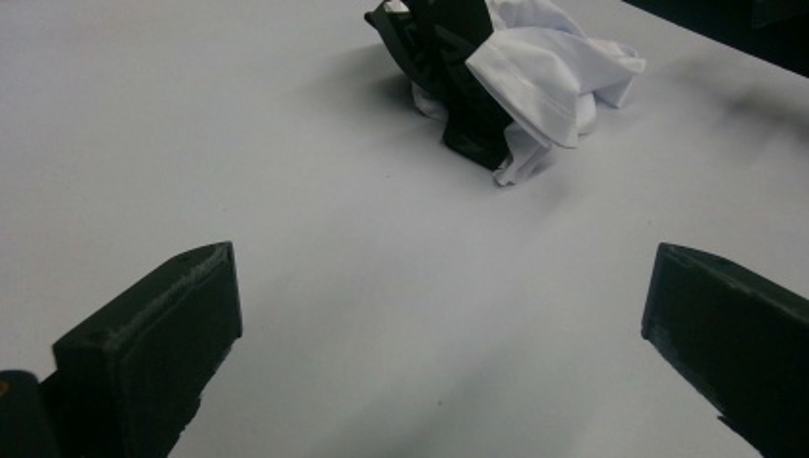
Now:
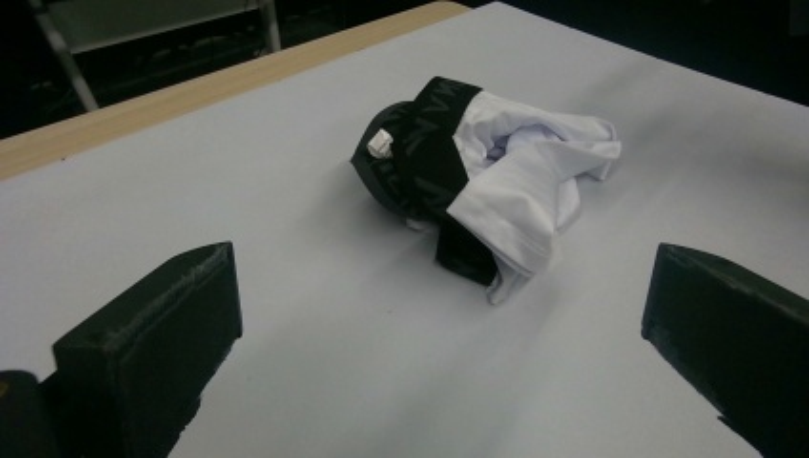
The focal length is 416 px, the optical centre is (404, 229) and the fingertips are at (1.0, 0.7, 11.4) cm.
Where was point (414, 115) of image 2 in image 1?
out of view
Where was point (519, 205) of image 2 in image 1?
[545, 62]
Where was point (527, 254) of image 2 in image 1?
[548, 117]
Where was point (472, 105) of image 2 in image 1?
out of view
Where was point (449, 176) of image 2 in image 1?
[472, 25]
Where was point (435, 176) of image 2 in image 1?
[458, 25]
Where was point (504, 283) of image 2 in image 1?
[514, 163]
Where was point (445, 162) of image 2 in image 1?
[470, 7]
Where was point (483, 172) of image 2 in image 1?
[508, 30]
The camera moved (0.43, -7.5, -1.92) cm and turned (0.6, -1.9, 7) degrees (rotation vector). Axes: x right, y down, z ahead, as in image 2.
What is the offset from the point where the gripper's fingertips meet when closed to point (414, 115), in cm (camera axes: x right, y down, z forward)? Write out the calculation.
In image 1: out of view, so can't triangulate
Depth ≈ 28.1 cm
Right of the camera = (x - centre x) · depth / focal length = (414 - 404) · 28.1 / 416 = 0.7 cm
Down from the camera = (y - centre y) · depth / focal length = (115 - 229) · 28.1 / 416 = -7.7 cm
From the fingertips = (right, down, depth) - fingertips = (0.7, -7.7, 28.1) - (1.0, 0.7, 11.4) = (-0.3, -8.4, 16.7) cm
Between the fingers? no
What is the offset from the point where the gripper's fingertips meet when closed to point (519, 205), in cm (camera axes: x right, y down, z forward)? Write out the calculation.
In image 1: (545, 62)
Lens distortion: small
Without the rotation = (545, 62) rotated by (-0.6, 1.9, -7) degrees = (538, 48)
Disparity in y = 48 - 205 = -157 px
Pixels from centre = 48 - 229 = -181 px
Depth = (focal length · move down - pixels from centre · move ahead) / disparity = (416 · (-7.5) - (-181) · (-1.92)) / (-157) = (-3120 - 347.52) / (-157) = -3467.52 / (-157) = 22.1 cm
Right of the camera = (x - centre x) · depth / focal length = (519 - 404) · 22.1 / 416 = 6.1 cm
Down from the camera = (y - centre y) · depth / focal length = (205 - 229) · 22.1 / 416 = -1.3 cm
From the fingertips = (right, down, depth) - fingertips = (6.1, -1.3, 22.1) - (1.0, 0.7, 11.4) = (5.1, -2.0, 10.7) cm
Between the fingers? no
